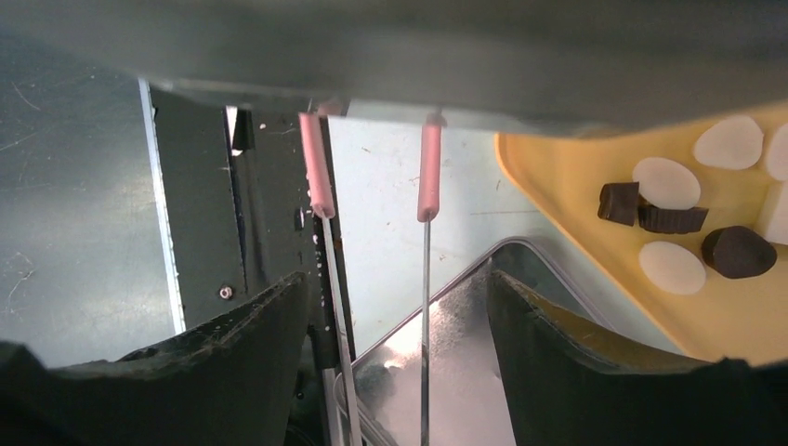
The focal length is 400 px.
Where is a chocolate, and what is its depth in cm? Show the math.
Position in the image: (740, 255)
Opposite edges: (739, 226), (739, 278)
Size in the image = 278 - 226 = 52 px
Physical size ~ 3.1 cm
Depth = focal length * physical size / size in the image = 400 * 3.1 / 52 = 23.8 cm
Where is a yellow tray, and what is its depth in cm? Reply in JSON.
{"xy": [720, 322], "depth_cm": 25.4}
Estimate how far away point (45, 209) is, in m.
0.329
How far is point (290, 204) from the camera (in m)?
0.296
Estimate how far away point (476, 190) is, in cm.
27.6
